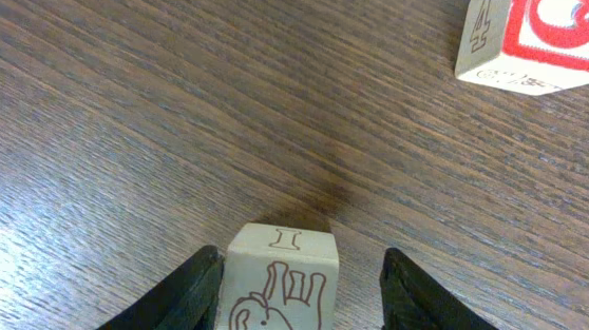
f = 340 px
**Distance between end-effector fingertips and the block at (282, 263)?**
0.8 centimeters.

